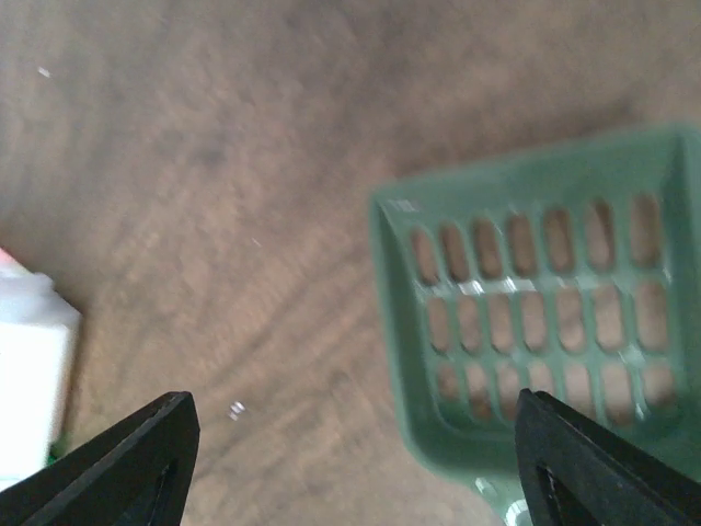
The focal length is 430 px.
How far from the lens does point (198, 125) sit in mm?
198

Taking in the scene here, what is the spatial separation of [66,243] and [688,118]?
30.5 cm

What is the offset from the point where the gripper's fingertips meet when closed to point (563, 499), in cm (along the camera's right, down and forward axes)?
(3.9, 1.0, -1.6)

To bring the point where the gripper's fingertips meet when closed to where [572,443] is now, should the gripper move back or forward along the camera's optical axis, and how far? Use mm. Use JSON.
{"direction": "back", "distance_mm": 24}

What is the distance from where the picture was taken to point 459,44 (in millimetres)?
140

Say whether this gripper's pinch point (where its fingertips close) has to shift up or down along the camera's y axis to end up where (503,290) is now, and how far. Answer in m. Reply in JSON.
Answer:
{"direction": "up", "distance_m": 0.025}

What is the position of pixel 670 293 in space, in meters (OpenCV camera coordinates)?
(0.094, 0.009, 0.123)

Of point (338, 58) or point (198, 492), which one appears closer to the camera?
point (338, 58)

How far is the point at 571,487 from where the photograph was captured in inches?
2.86

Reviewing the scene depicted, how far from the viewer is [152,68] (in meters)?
0.207

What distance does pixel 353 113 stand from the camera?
0.161 m

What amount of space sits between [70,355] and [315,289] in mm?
181

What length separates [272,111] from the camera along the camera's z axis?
0.178 metres

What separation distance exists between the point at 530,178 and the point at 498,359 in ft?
0.205

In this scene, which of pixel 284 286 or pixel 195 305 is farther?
pixel 195 305

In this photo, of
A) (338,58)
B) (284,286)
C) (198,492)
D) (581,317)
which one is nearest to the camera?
(581,317)

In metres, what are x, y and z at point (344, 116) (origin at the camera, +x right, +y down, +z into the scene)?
(-0.001, -0.056, 0.163)

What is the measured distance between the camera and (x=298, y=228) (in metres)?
0.180

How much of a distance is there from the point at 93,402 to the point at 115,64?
203 millimetres

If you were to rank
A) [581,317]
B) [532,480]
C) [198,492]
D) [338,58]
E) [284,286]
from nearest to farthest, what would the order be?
[532,480], [581,317], [338,58], [284,286], [198,492]

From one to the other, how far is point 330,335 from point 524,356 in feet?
0.249

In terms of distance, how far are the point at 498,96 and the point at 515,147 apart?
1.7cm

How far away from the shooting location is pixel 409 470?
0.170 meters

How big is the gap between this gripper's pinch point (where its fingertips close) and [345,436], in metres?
0.096

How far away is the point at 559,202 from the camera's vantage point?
0.431ft

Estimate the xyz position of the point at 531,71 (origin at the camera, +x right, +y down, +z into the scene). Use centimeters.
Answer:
(5.7, -5.9, 13.2)
